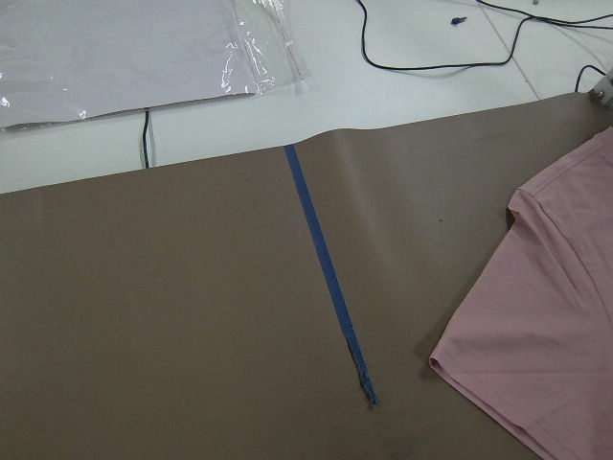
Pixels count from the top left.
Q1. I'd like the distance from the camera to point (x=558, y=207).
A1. 44.8 cm

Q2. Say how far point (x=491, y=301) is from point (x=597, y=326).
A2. 9.7 cm

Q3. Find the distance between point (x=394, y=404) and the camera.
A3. 35.1 cm

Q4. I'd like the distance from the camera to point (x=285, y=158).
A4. 44.2 cm

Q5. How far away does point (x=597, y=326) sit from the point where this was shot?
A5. 39.6 cm

